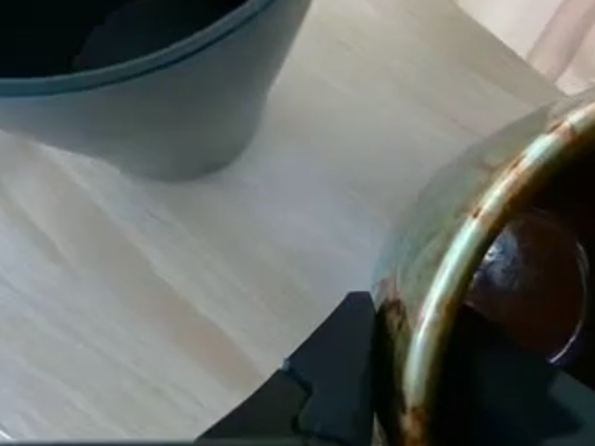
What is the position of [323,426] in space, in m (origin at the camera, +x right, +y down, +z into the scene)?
(0.003, 0.021, 0.062)

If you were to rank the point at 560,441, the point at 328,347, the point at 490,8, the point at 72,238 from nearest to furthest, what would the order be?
the point at 560,441 < the point at 328,347 < the point at 72,238 < the point at 490,8

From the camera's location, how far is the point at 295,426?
62 mm

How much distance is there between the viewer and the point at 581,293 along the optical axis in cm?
16.6

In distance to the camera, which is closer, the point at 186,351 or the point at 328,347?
the point at 328,347

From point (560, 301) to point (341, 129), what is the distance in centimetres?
10.8

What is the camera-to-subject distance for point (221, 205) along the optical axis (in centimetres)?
22.8

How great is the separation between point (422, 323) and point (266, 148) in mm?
166

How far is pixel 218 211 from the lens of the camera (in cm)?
22.8

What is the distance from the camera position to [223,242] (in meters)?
0.227

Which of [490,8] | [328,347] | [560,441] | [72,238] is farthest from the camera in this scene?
[490,8]

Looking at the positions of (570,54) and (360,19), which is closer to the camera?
(360,19)

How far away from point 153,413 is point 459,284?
0.168 meters

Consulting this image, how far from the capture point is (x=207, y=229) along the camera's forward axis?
22.7 cm

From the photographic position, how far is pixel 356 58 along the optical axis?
23.8cm

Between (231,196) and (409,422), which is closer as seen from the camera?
(409,422)

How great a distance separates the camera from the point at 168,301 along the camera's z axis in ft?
0.727

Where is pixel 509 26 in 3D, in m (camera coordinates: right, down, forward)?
(0.138, -0.128, 0.376)

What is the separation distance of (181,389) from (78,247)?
62 millimetres

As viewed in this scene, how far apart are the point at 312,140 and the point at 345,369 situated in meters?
0.167

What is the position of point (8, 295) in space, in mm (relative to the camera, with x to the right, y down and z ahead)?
(-99, 25, 213)

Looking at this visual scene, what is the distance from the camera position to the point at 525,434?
5.9cm
